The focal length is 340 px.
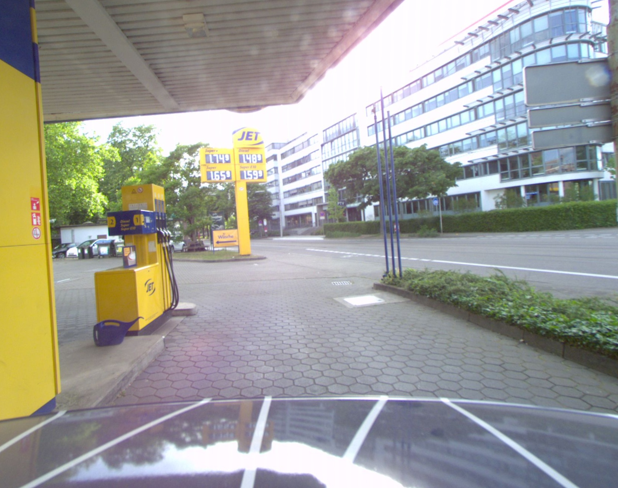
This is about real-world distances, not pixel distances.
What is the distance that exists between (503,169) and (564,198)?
9.82 metres

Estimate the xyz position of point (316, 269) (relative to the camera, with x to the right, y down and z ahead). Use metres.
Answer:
(0.19, 1.04, 14.67)

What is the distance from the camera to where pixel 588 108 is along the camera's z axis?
267 inches

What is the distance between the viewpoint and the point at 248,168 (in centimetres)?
2049

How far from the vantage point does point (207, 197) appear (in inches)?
1282

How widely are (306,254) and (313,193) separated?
49.3 meters

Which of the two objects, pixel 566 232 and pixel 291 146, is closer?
pixel 566 232

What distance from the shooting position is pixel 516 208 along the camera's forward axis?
2924 cm

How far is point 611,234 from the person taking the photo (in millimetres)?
22677

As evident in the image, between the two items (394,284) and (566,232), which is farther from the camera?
(566,232)

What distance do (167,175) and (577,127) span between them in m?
24.1

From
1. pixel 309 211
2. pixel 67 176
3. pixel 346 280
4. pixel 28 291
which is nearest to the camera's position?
pixel 28 291

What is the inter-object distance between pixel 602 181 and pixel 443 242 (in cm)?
2666

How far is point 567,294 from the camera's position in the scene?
8301 millimetres

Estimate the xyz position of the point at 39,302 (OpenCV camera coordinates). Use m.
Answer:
(-2.10, 0.46, 2.45)

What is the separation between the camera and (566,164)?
1335 inches

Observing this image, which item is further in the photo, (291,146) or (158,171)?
(291,146)

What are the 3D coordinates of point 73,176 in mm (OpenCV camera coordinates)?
(-23801, -6769, 31505)

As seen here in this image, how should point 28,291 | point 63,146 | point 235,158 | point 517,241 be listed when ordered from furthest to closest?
point 63,146
point 517,241
point 235,158
point 28,291

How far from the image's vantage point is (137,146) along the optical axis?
55881mm

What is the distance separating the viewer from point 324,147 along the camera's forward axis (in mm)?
64061

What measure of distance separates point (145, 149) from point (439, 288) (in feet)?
186

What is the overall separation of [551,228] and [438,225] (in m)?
9.26
